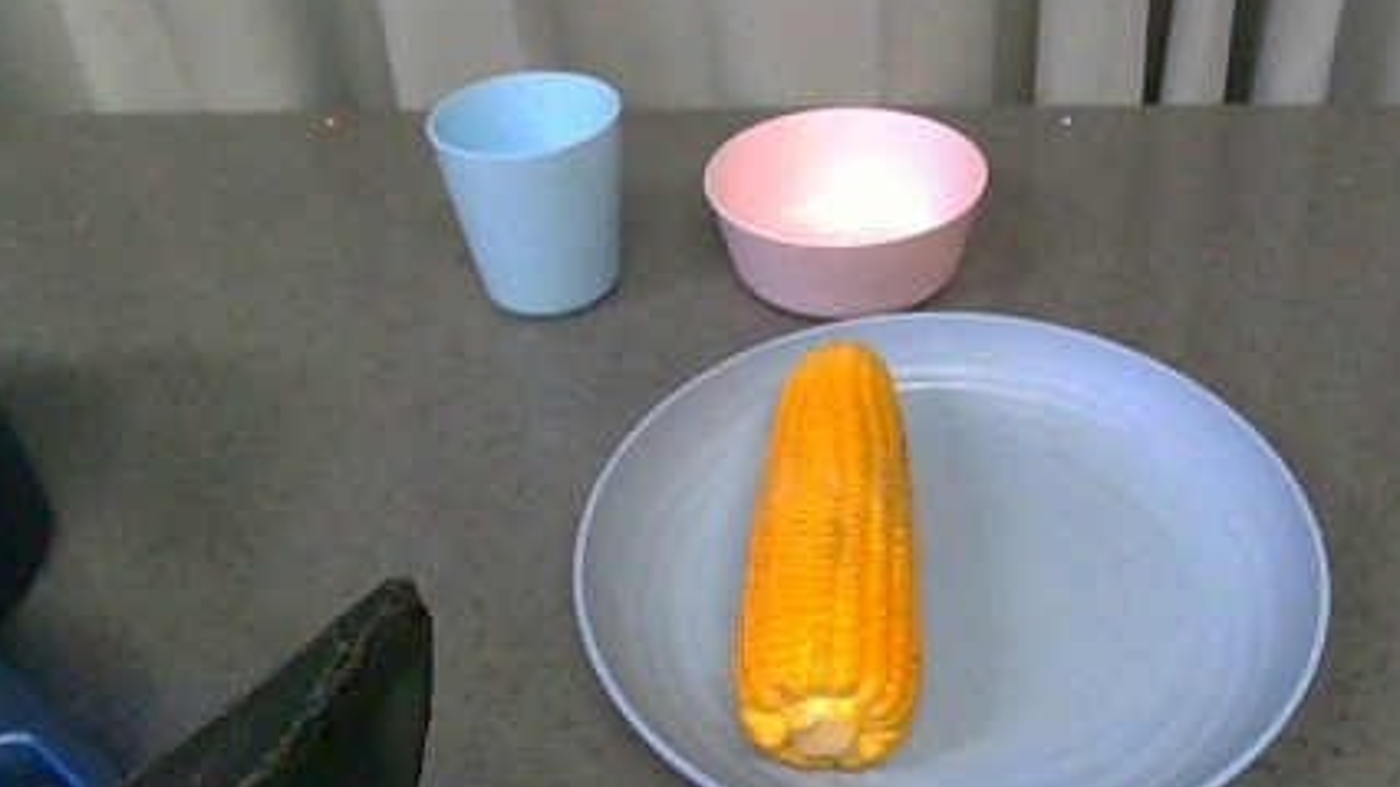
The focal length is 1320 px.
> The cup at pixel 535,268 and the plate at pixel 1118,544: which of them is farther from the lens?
The cup
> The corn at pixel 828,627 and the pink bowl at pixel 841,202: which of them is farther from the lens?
The pink bowl
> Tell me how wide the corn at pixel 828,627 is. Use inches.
1.8 in
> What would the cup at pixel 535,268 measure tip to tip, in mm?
101 mm
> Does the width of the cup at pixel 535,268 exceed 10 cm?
Nope
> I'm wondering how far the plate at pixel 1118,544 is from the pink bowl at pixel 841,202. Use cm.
23.5 cm
